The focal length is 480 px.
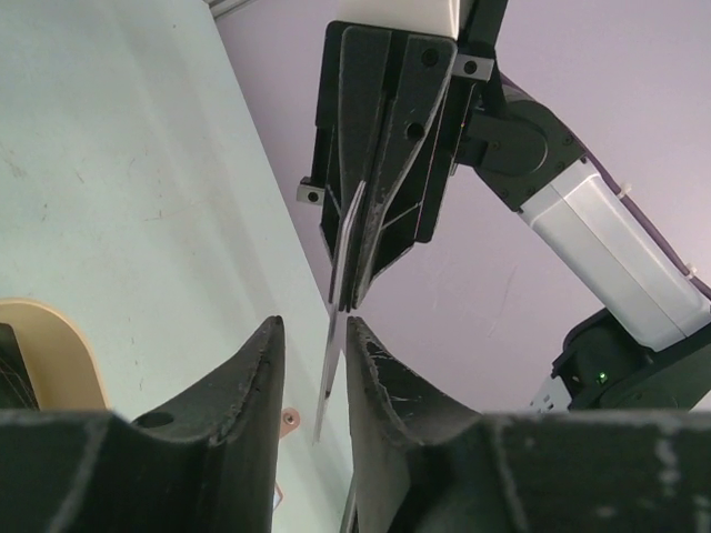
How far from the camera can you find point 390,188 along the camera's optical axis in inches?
8.08

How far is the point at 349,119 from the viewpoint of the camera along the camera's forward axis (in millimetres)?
214

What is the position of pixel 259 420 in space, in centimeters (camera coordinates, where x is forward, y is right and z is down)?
(8.0, -1.6, 2.6)

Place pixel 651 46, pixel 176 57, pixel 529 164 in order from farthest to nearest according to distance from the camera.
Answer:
1. pixel 651 46
2. pixel 176 57
3. pixel 529 164

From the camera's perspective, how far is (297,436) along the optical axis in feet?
1.697

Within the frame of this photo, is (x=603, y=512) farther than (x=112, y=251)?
No

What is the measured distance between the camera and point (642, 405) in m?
0.400

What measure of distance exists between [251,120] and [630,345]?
58.4 cm

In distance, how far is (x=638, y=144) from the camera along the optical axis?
0.732 m

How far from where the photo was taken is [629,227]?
1.131ft

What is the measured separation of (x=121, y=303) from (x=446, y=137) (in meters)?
0.236

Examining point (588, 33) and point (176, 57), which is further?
point (588, 33)

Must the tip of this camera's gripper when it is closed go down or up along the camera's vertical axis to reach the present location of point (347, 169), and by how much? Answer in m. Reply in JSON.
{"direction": "up", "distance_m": 0.060}

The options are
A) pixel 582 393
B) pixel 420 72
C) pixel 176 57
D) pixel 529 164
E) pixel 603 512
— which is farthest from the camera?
pixel 176 57

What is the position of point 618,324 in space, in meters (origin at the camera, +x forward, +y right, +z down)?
(0.438, 0.231, 0.052)

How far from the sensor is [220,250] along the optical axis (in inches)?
19.18

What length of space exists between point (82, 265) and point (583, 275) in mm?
353

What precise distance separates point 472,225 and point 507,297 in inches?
5.22

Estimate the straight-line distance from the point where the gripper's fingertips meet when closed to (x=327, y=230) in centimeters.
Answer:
10.5

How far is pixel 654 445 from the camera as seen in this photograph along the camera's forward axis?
0.110ft

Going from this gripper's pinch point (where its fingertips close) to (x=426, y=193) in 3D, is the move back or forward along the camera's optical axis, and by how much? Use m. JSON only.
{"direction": "forward", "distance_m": 0.103}

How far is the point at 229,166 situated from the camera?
0.586 m

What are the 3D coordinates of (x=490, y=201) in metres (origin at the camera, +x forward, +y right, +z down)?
(0.784, 0.214, -0.104)

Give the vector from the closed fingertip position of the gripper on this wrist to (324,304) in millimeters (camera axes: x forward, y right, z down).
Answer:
(656, -40, 46)

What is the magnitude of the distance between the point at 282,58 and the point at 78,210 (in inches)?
22.07

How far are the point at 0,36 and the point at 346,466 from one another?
22.60 inches
